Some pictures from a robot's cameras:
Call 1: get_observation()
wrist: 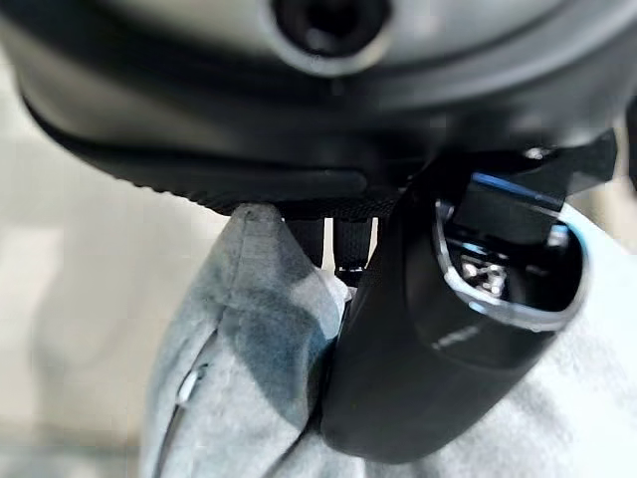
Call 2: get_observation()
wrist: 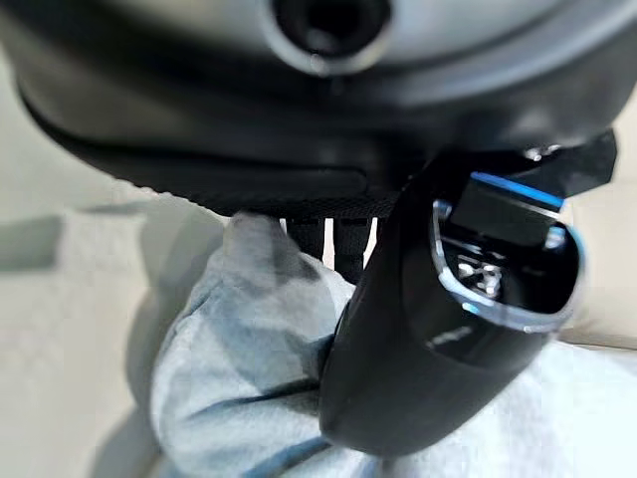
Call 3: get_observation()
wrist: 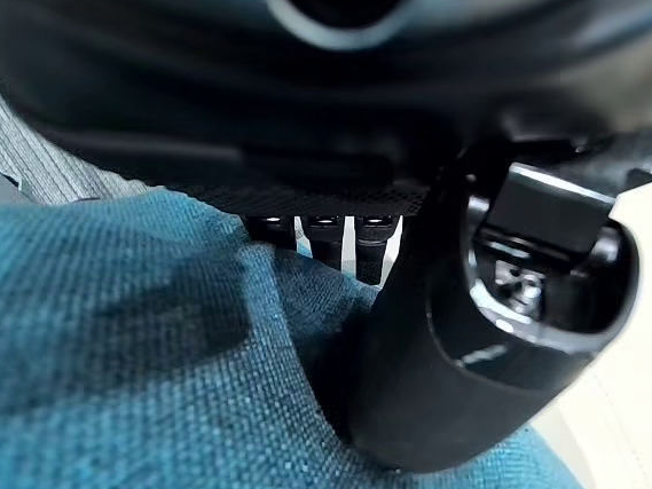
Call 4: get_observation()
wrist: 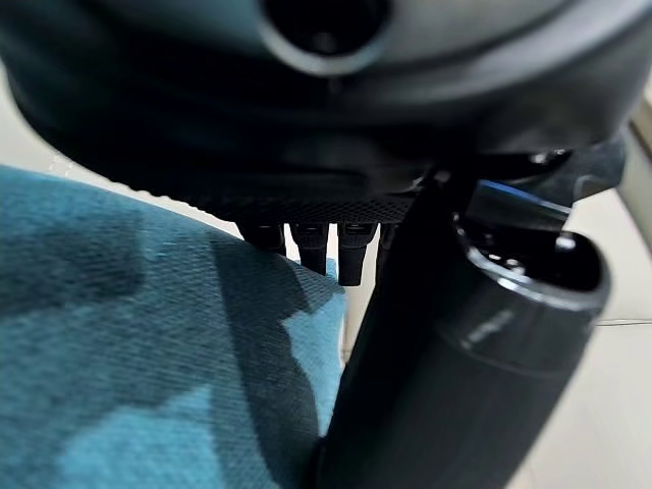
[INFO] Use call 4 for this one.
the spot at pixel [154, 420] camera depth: 7.2 centimeters
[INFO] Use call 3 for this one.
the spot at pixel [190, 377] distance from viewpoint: 7.0 centimeters
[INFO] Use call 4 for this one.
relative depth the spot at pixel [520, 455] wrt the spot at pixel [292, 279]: -5.4 centimeters
